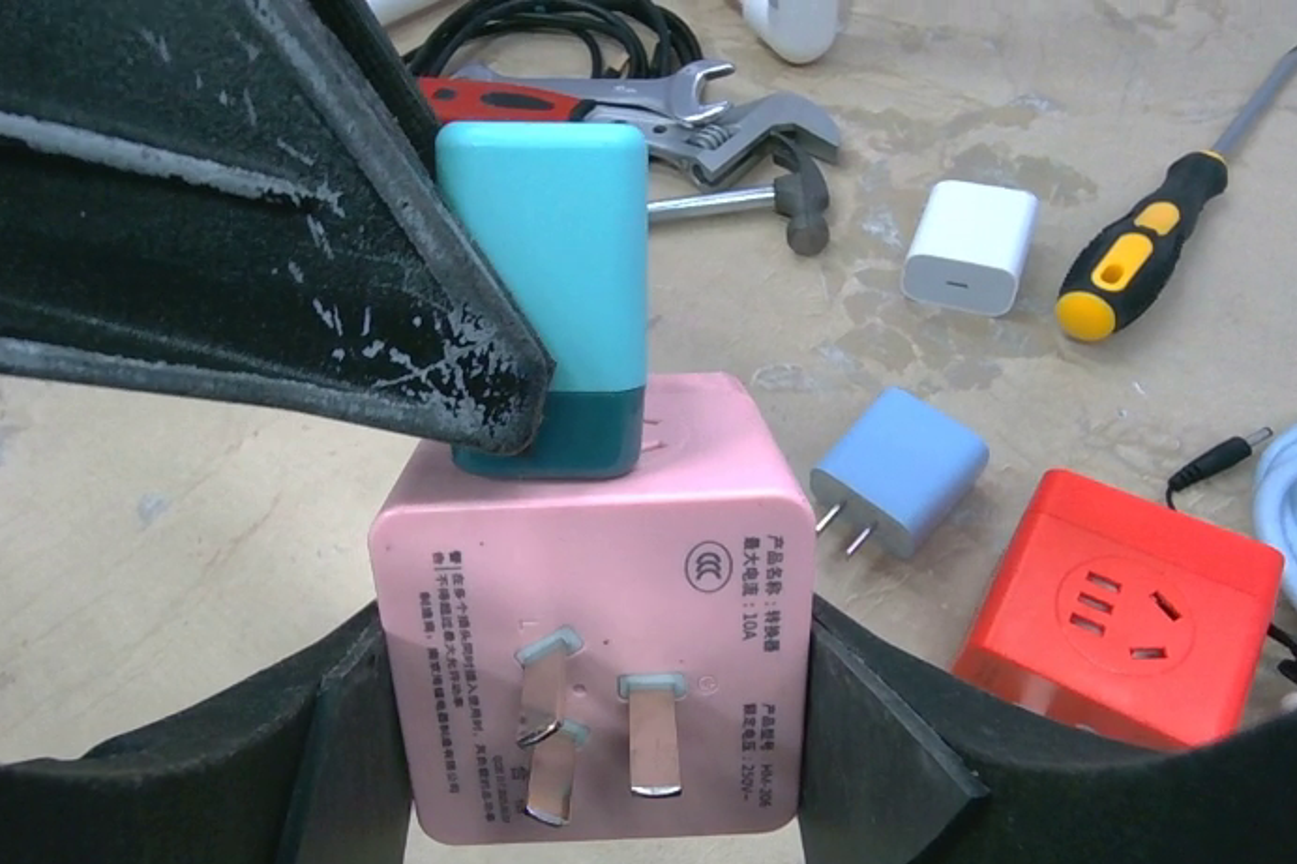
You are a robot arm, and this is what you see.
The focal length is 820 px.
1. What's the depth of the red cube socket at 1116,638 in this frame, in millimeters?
It's about 197 millimeters away.
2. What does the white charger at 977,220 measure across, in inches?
Around 1.6 inches, I'd say.
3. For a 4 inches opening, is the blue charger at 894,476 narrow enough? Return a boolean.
true
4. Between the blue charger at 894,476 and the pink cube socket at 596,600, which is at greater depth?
Farther: the blue charger
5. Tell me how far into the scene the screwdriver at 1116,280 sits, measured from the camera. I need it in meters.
0.284 meters.
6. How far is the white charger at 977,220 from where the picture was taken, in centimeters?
I'd say 31.0 centimeters.
